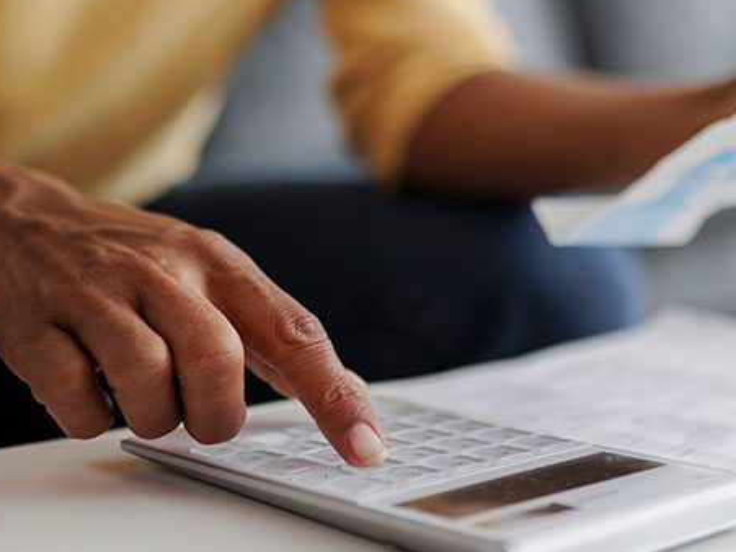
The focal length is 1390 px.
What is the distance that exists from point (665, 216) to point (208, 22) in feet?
1.59

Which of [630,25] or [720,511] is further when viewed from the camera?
[630,25]

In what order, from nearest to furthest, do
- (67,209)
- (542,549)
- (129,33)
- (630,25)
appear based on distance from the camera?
1. (542,549)
2. (67,209)
3. (129,33)
4. (630,25)

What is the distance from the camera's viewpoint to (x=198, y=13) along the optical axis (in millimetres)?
1036

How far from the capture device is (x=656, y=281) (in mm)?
1372

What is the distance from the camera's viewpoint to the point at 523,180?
3.02ft

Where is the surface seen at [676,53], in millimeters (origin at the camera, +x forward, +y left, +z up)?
(2034, -461, 334)

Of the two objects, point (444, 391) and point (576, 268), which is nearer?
point (444, 391)

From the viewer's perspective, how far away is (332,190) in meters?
0.96

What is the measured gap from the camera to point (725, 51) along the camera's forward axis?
2069 millimetres

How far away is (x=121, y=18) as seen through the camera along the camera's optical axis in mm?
1005

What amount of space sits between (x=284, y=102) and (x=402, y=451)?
1.19 metres

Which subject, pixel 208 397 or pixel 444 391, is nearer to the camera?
pixel 208 397

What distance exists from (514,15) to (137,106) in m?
0.96

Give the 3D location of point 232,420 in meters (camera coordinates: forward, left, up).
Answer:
(0.51, 0.05, -0.05)

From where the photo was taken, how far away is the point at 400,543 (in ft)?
1.42

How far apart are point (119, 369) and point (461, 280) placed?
371mm

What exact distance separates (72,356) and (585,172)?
462mm

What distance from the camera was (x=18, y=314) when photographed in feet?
1.84

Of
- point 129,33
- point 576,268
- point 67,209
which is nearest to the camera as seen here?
point 67,209

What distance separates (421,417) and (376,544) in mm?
125

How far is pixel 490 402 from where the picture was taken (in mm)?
614

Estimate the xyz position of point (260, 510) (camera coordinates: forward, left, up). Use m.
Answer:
(0.48, 0.04, -0.08)
